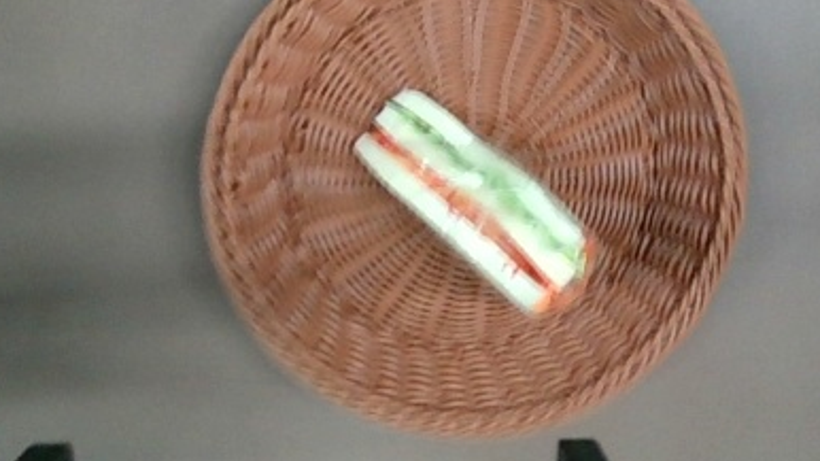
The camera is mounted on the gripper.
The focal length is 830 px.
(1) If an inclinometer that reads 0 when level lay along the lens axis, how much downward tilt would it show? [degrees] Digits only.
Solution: 71
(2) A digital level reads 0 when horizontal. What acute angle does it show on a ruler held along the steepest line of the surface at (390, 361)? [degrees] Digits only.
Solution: 63
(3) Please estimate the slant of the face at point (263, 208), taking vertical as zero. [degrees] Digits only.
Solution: 30
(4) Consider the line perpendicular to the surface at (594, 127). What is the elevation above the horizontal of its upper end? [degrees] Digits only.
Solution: 85
